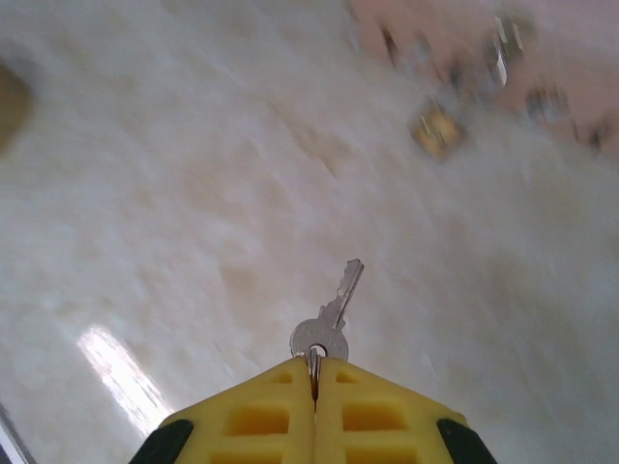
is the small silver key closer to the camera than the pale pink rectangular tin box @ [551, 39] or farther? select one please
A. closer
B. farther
A.
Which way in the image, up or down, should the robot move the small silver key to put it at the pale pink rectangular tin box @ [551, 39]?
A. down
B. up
B.
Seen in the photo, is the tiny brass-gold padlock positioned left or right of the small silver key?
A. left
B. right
B.
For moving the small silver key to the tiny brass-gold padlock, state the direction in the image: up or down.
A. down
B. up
B.
